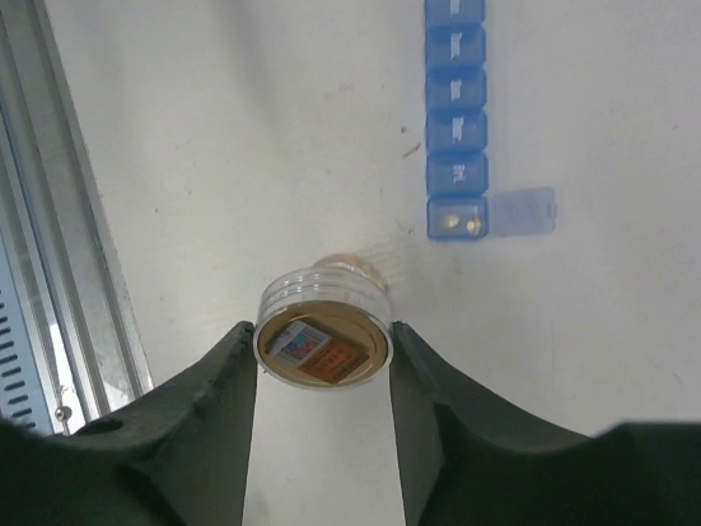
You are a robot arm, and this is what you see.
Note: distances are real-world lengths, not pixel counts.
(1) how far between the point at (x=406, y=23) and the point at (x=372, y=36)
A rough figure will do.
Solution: around 26 millimeters
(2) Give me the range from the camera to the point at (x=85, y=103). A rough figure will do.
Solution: around 377 millimeters
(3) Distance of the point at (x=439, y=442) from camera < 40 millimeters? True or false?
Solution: false
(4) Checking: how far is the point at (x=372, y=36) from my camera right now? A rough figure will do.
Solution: around 362 millimeters
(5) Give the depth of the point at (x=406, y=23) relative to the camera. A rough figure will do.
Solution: around 360 millimeters
